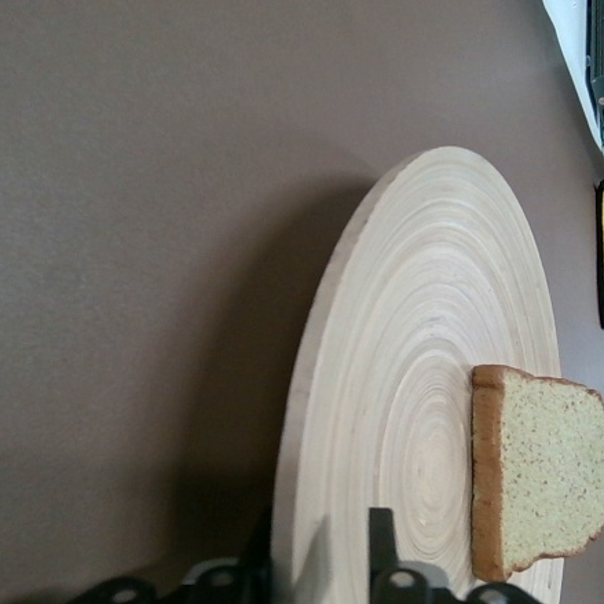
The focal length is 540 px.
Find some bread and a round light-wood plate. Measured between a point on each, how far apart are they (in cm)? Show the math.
Bread: at (542, 446), depth ≈ 31.6 cm
Round light-wood plate: at (432, 292), depth ≈ 24.4 cm
Gap across the image ≈ 11.4 cm
Depth gap = 31.6 − 24.4 = 7.2 cm
Distance = √(gap across the image² + depth gap²) = √(11.4² + 7.2²) = 13.5 cm
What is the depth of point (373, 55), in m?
0.252
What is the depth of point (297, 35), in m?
0.203
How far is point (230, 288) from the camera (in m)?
0.168
